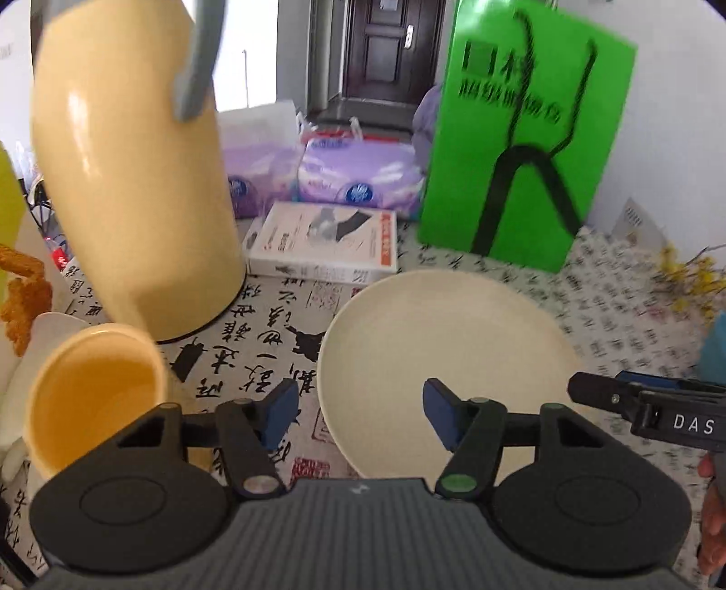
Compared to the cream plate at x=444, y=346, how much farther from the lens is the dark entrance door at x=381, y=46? 325.7 centimetres
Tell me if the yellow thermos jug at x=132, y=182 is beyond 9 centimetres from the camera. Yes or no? Yes
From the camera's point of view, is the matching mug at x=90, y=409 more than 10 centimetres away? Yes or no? Yes
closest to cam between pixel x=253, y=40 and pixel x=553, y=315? Pixel x=553, y=315
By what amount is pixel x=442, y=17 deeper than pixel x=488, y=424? 301.8 centimetres
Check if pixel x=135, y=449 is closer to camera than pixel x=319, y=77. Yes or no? Yes
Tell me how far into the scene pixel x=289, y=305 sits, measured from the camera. 28.5 centimetres
